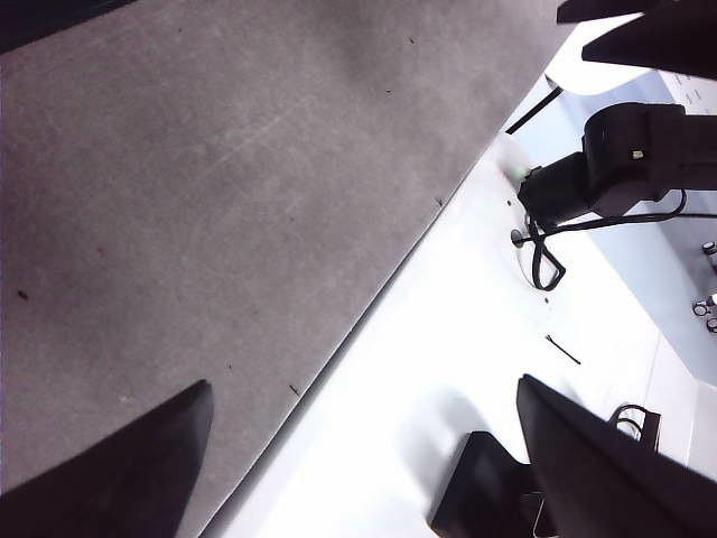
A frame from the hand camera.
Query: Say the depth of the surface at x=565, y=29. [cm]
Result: 69.6 cm
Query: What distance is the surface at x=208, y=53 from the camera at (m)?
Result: 0.348 m
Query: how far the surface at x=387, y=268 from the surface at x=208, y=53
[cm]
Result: 19.8 cm
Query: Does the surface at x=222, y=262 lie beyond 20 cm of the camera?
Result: yes
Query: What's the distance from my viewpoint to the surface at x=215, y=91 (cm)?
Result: 34.4 cm
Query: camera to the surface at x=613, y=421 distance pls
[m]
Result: 0.539 m
